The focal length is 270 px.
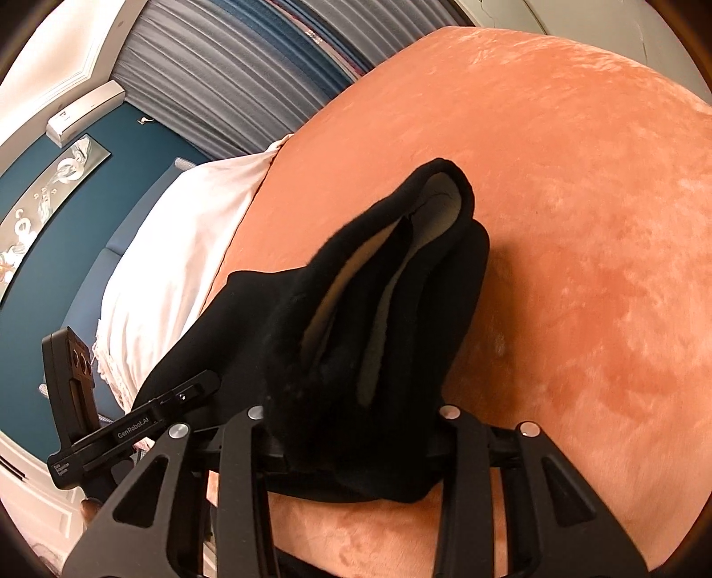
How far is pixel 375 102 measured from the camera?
0.620 metres

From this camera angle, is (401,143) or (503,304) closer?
(503,304)

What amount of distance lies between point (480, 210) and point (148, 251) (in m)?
1.106

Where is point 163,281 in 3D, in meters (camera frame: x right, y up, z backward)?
(-0.669, 0.033, -0.786)

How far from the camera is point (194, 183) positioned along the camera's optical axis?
0.995 m

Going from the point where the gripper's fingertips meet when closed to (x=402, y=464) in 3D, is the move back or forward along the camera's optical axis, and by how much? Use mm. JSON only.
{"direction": "back", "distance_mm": 60}

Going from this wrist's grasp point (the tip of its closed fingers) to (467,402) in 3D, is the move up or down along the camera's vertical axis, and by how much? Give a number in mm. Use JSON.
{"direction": "down", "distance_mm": 26}

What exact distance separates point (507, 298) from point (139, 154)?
254.7 centimetres

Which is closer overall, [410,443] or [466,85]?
[410,443]

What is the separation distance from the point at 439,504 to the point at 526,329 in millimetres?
109

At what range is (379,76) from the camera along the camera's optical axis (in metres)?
0.867

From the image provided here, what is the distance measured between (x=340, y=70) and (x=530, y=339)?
6.972ft

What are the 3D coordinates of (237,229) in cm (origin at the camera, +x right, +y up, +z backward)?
(-44.7, 23.3, -95.0)

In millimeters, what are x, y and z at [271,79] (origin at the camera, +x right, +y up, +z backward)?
(-636, 1604, -1542)

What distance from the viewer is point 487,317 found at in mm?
153

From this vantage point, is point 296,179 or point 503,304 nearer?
point 503,304

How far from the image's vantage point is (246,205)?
3.440 feet

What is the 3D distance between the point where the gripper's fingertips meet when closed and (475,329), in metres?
0.078

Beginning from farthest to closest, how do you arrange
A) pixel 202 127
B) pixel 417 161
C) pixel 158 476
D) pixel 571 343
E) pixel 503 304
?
pixel 202 127, pixel 417 161, pixel 503 304, pixel 571 343, pixel 158 476

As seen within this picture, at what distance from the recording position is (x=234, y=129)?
1.883 meters

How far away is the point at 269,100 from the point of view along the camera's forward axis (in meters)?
1.695

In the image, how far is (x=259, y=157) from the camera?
4.311 ft

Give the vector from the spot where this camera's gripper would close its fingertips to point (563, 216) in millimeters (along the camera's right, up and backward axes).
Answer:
(141, 87, -13)

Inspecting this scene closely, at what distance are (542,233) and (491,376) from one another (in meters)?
0.101

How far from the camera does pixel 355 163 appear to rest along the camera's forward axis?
446mm

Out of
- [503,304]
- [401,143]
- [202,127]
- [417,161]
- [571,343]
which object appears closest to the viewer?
[571,343]

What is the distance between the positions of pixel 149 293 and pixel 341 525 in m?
0.967
